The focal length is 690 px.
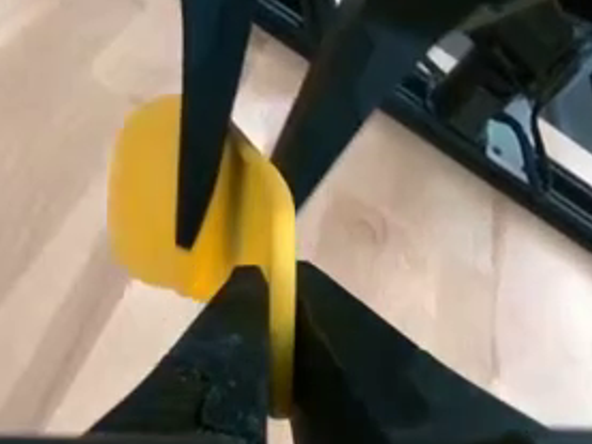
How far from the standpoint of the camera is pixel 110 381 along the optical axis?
1.031 ft

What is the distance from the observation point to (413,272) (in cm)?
49.5

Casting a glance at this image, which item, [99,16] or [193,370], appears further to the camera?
[99,16]

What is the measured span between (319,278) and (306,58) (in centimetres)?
50.9

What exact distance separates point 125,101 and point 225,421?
398 millimetres

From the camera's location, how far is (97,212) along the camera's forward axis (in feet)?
1.204

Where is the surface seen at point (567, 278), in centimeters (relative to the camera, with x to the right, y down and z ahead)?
(21.7, 4.5, 60.4)

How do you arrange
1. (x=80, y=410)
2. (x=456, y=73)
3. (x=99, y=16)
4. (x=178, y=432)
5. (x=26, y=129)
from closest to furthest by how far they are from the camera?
(x=178, y=432) < (x=80, y=410) < (x=26, y=129) < (x=99, y=16) < (x=456, y=73)

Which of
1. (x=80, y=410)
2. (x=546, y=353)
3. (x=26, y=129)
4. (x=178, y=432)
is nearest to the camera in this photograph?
(x=178, y=432)

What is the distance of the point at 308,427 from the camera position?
8.3 cm

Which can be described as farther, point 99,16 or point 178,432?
point 99,16

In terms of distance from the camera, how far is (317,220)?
0.469 m

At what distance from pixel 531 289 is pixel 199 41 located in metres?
0.482

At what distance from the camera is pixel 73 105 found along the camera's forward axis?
0.404 metres

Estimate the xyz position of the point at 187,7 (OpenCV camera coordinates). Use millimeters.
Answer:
(-21, -41, 129)

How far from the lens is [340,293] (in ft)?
0.312

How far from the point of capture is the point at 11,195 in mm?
341

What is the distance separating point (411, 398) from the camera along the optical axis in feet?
0.220

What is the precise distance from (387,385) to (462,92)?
557 millimetres

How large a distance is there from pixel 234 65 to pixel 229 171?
0.021m

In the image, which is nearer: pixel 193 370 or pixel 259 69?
pixel 193 370

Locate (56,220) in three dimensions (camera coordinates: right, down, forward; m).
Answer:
(-0.126, 0.000, 0.348)

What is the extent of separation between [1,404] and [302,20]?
1.316 ft
